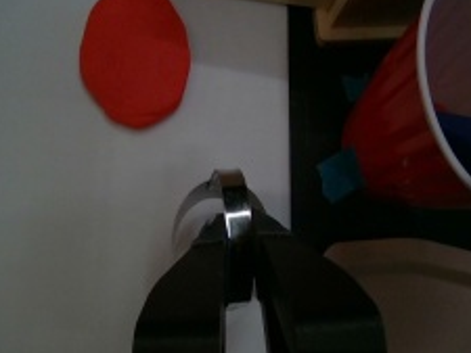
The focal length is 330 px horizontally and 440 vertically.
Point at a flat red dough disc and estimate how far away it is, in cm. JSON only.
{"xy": [135, 53], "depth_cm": 22.8}
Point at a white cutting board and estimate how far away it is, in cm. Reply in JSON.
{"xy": [59, 216], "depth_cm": 21.9}
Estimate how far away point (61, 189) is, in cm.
22.2
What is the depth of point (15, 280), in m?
0.210
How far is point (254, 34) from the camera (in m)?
0.257
